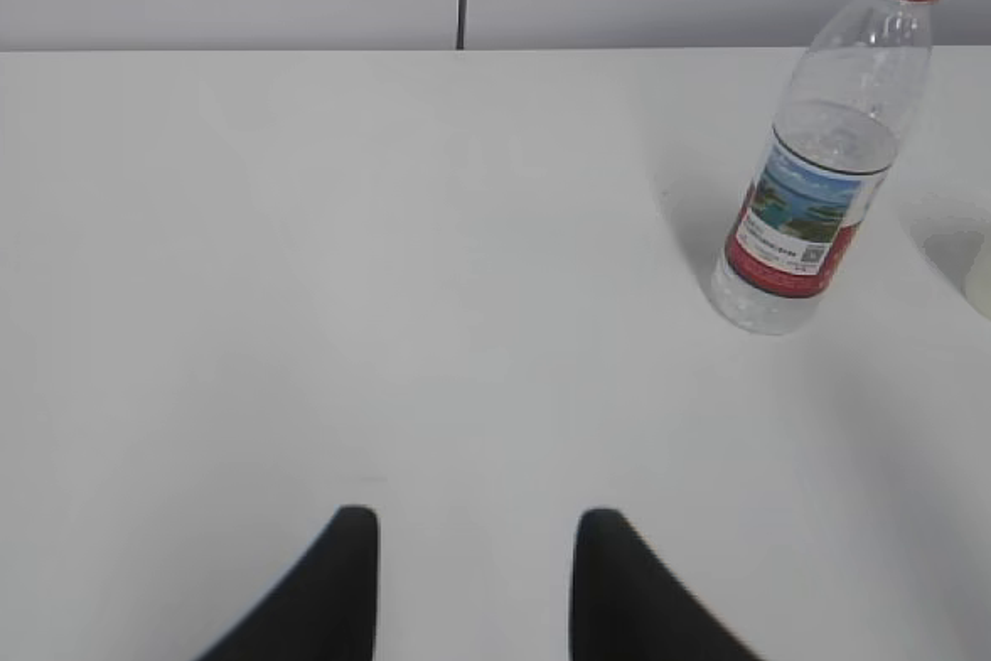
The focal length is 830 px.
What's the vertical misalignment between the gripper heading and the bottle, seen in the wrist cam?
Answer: 5 mm up
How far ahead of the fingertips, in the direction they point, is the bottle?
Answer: 314 mm
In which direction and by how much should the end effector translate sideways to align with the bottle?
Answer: 166 mm to the right
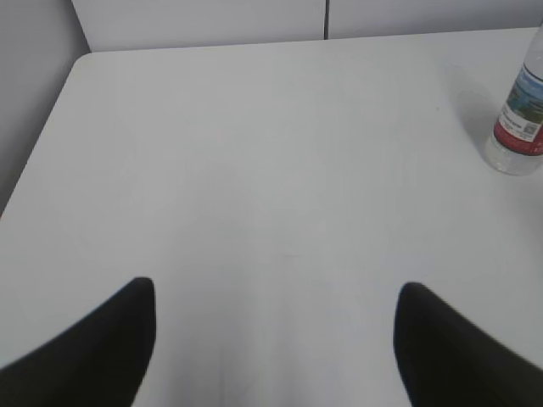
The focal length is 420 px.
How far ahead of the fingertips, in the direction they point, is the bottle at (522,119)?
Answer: 305 mm
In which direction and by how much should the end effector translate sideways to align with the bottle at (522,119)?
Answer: 237 mm to the right
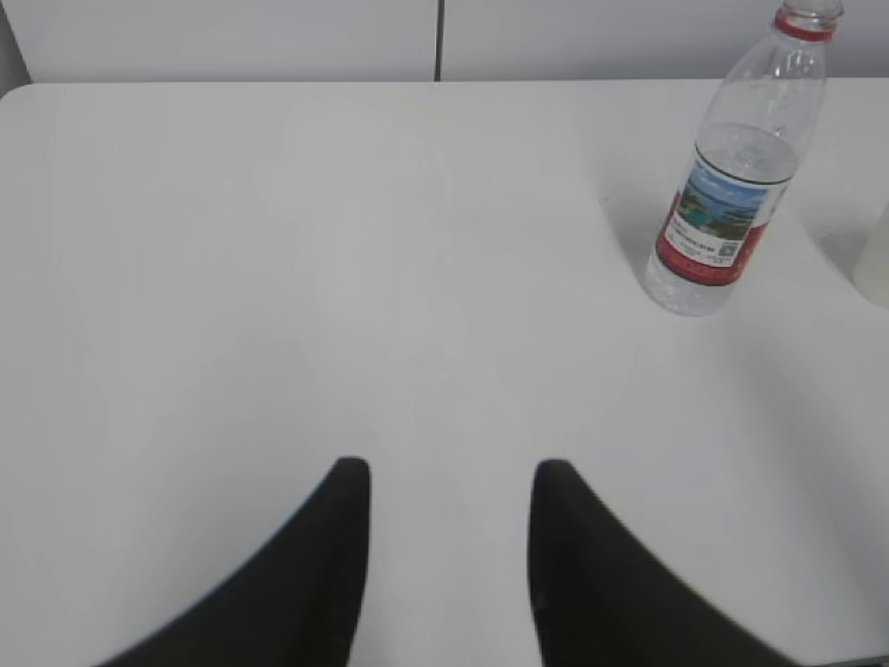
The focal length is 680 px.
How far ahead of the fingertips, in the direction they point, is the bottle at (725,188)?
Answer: 316 mm
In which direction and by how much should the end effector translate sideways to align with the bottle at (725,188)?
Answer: 165 mm to the right
